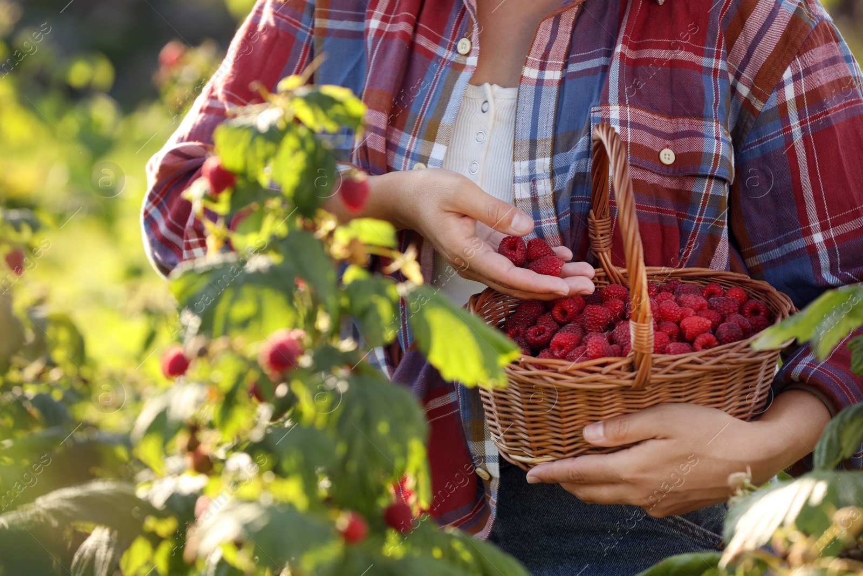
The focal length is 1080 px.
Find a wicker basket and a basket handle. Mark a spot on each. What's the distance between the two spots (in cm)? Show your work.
Wicker basket: at (636, 375), depth ≈ 81.7 cm
Basket handle: at (632, 239), depth ≈ 81.3 cm
Offset across the image ≈ 10.3 cm
Depth offset = 81.7 - 81.3 = 0.4 cm
Total distance = sqrt(offset across the image^2 + depth offset^2) = sqrt(10.3^2 + 0.4^2) = 10.3 cm
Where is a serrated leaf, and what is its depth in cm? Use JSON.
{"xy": [458, 340], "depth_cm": 61.4}
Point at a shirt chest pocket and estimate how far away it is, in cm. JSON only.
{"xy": [677, 184], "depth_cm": 99.2}
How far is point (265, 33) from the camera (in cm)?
106.3
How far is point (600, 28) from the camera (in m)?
1.013
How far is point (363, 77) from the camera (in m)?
1.051
